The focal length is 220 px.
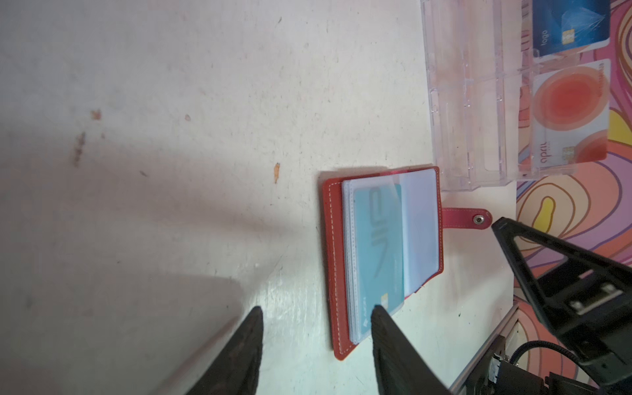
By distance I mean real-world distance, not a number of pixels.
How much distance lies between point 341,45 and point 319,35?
1.8cm

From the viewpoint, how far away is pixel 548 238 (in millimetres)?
182

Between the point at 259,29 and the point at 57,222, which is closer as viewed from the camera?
the point at 57,222

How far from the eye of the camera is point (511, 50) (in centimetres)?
21.8

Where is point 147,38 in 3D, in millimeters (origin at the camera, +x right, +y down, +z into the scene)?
(-60, -51, 77)

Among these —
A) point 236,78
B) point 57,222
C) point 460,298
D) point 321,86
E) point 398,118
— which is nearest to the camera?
point 57,222

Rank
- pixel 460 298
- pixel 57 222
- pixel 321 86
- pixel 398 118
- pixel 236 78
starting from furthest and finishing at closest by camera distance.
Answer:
pixel 460 298, pixel 398 118, pixel 321 86, pixel 236 78, pixel 57 222

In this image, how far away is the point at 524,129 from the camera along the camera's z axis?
0.227m

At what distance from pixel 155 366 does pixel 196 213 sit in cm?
5.3

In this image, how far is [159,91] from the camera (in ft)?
0.260

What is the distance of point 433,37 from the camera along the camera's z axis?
225mm

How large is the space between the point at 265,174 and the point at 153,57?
0.186ft

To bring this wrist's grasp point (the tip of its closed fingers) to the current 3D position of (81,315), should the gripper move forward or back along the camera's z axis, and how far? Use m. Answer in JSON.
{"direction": "back", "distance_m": 0.026}

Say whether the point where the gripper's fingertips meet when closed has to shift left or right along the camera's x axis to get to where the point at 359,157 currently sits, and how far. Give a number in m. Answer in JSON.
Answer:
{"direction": "right", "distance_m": 0.029}

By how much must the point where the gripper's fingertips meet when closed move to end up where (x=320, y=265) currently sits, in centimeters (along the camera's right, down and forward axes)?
(0.2, -1.1, 3.7)

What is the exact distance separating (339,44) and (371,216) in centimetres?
10.3

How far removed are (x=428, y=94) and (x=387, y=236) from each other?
0.154 m

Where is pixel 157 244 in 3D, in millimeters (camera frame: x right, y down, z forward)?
(-58, 17, 79)

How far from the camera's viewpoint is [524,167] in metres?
0.231

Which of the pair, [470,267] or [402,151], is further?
[470,267]

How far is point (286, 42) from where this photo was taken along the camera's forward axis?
113mm

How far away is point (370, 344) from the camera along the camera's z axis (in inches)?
6.55

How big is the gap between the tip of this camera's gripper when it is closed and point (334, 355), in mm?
60

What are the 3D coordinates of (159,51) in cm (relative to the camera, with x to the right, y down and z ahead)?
(-5.7, -4.8, 7.9)

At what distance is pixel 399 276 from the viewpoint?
0.166 metres

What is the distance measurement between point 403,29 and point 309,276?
202mm

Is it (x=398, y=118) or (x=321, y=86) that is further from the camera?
(x=398, y=118)
